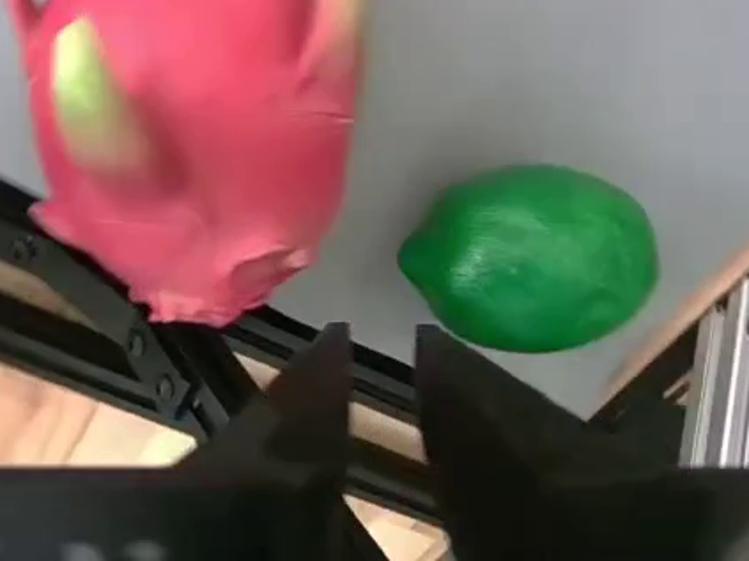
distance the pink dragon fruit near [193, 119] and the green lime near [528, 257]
10.6 cm
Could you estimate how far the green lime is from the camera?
Looks like 17.3 cm.
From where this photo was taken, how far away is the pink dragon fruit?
Somewhere near 12.6 cm.
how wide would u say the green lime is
Somewhere near 6.1 cm.
